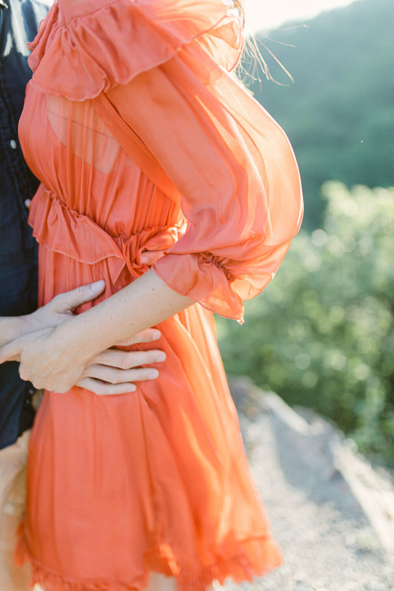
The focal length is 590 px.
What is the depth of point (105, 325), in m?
0.80
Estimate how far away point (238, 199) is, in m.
0.75
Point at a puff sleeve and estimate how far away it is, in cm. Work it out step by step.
Location: (215, 179)
Endpoints: (178, 52), (241, 321)
Apparent size = sqrt((241 - 178)^2 + (321 - 52)^2) = 276 px
Actual size ≈ 35.0 cm
Distance from the camera = focal length * actual size / apparent size = 590 * 35.0 / 276 = 74.8 cm
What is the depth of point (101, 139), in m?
0.77
